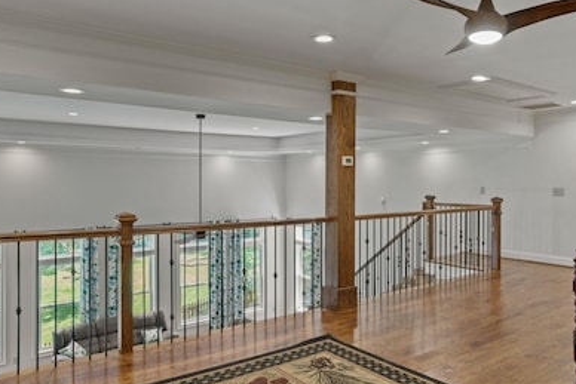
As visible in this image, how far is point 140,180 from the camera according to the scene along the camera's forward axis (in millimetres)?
10134

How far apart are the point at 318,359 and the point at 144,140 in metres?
6.79

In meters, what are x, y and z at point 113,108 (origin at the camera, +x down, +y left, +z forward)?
(-1.17, 2.41, 6.68)

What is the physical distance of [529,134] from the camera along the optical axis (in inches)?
278

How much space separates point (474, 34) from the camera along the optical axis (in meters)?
2.39

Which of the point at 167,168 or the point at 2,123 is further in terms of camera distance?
the point at 167,168

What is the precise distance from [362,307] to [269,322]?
1065 millimetres

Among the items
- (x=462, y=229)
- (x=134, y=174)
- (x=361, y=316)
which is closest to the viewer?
(x=361, y=316)

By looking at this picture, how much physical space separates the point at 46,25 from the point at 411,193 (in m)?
7.31

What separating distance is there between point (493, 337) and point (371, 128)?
3271mm

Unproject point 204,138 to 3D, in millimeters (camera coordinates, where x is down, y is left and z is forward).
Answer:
(-1152, 1761, 10049)

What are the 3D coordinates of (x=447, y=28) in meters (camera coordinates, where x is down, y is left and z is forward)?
(-1.27, -1.24, 3.42)

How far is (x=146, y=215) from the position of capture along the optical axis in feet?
33.4

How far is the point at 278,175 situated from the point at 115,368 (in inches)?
355

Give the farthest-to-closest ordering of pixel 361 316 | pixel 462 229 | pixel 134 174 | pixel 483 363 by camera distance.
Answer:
1. pixel 134 174
2. pixel 462 229
3. pixel 361 316
4. pixel 483 363

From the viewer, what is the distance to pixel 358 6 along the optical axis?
3.06m

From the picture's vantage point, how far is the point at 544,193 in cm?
709

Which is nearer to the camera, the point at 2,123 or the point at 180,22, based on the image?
the point at 180,22

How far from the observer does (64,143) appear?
860 centimetres

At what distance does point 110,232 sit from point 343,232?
2.30 metres

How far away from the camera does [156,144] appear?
30.9 ft

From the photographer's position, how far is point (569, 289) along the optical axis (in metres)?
5.37

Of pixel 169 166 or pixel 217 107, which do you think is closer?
pixel 217 107
